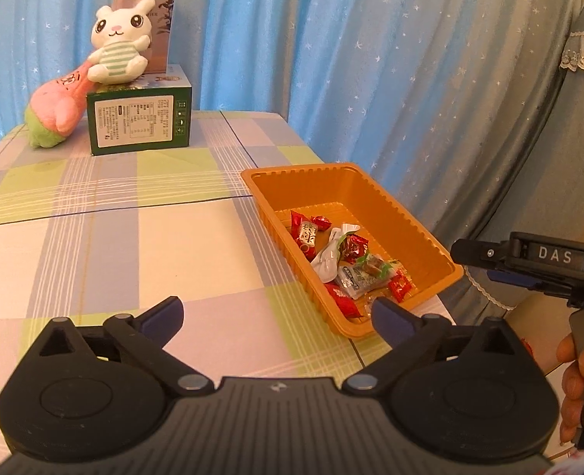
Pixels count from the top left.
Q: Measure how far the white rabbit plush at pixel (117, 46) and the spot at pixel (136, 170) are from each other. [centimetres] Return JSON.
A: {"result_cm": 24.3}
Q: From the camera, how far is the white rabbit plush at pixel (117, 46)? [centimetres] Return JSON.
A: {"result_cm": 36.3}
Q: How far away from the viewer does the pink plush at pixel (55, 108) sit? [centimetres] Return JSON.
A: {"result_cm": 38.4}
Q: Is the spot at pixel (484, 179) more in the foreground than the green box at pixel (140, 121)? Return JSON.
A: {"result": false}
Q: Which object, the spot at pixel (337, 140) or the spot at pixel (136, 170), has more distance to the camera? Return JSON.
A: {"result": "spot at pixel (337, 140)"}
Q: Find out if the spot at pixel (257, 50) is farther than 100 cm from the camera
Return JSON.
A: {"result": false}
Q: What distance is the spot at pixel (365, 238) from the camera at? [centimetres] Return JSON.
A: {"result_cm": 44.8}
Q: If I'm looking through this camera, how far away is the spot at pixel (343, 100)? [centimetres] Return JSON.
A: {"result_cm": 82.5}
